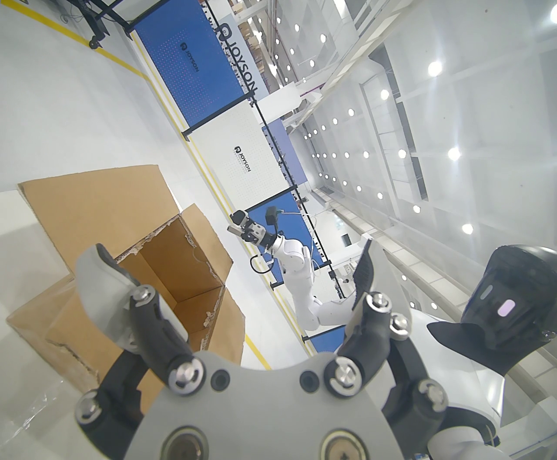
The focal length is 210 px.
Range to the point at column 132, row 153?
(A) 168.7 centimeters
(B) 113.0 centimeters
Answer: (A)
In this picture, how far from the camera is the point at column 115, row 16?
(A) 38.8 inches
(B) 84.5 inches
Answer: (B)
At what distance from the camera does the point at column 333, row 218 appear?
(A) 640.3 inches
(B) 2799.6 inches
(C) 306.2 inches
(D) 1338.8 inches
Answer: (C)
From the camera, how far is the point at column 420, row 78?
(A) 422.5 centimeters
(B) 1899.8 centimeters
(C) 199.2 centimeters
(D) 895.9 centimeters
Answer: (A)
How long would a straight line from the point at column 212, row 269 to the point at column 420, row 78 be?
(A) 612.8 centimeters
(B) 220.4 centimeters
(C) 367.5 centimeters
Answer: (A)
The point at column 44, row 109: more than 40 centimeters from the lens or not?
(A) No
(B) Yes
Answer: (B)
